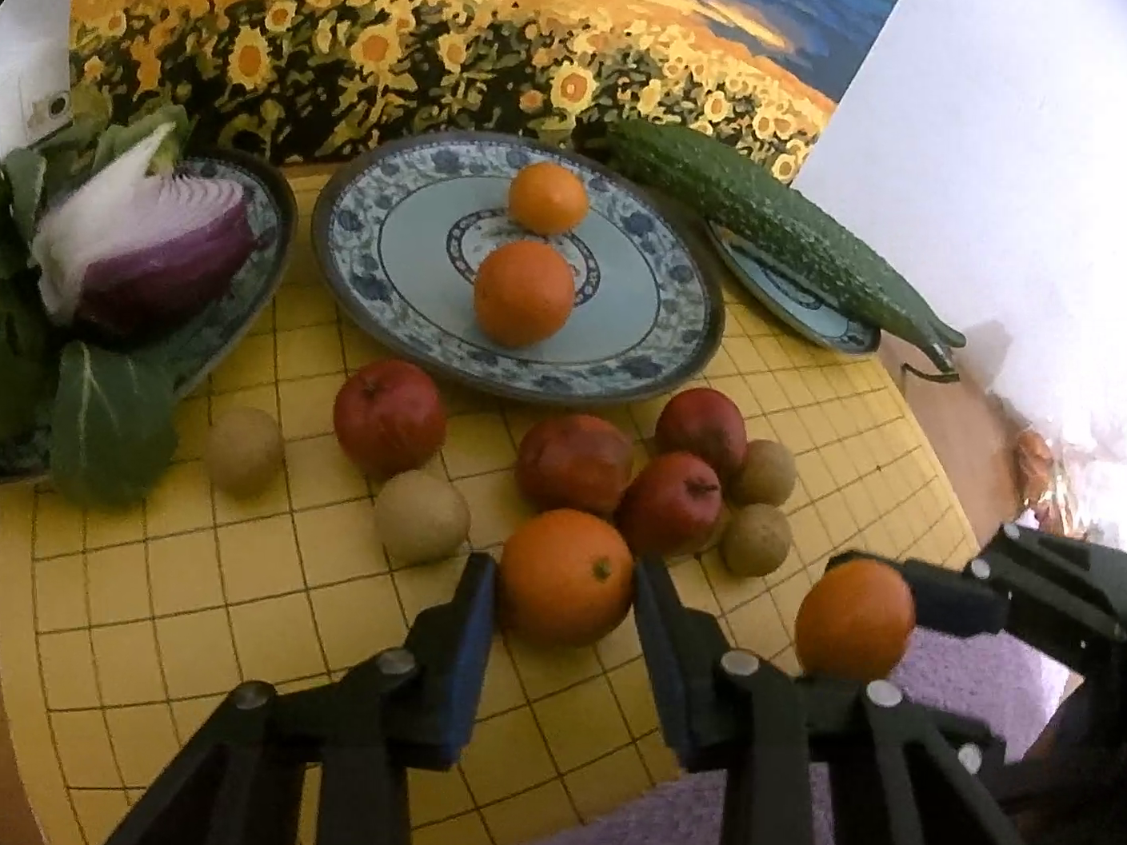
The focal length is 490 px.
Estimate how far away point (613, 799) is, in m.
0.11
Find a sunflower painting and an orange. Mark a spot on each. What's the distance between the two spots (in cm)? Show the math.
Sunflower painting: pixel (334, 54), depth ≈ 16.0 cm
Orange: pixel (565, 563), depth ≈ 10.9 cm
Offset across the image ≈ 23.8 cm
Depth offset = 16.0 - 10.9 = 5.1 cm
Distance = √(offset across the image² + depth offset²) = √(23.8² + 5.1²) = 24.3 cm
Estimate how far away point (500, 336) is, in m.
0.16
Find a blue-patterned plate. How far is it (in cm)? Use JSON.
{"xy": [405, 224], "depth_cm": 18.6}
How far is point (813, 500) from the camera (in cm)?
19.2
